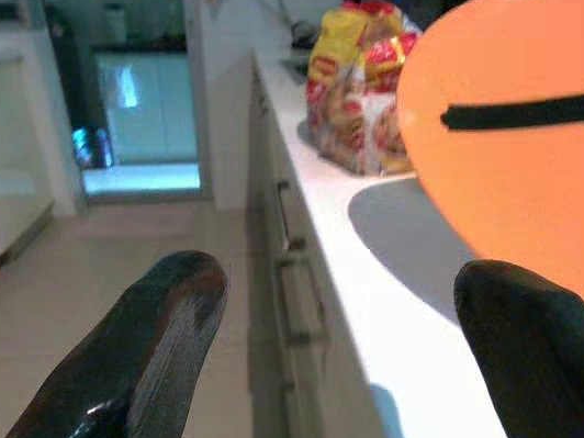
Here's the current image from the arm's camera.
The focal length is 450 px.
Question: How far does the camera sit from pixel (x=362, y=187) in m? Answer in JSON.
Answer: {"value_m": 0.380}

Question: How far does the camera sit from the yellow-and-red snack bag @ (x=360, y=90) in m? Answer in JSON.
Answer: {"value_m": 0.381}

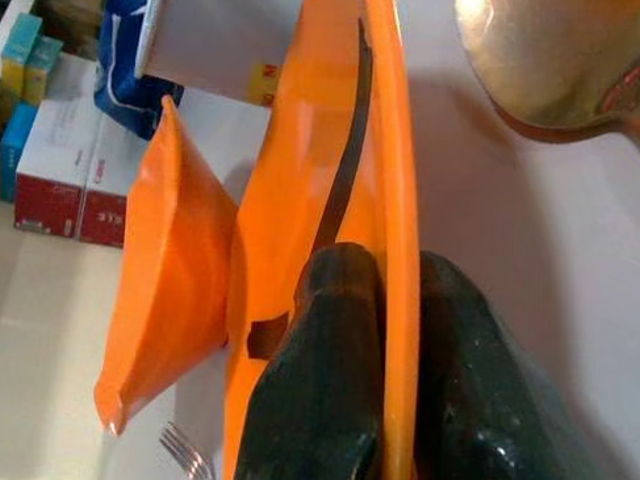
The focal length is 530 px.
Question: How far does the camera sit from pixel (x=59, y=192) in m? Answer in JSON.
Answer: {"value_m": 0.826}

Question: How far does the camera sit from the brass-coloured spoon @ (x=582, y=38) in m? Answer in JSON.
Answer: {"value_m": 0.099}

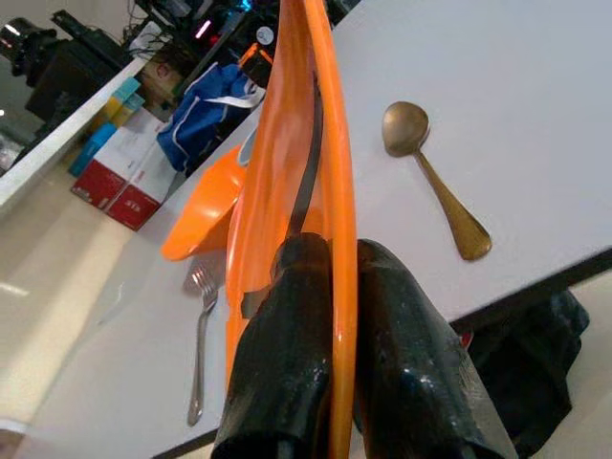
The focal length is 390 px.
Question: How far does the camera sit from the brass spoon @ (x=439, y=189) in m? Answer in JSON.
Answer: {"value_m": 0.253}

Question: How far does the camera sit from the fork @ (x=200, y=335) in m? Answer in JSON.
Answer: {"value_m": 0.394}

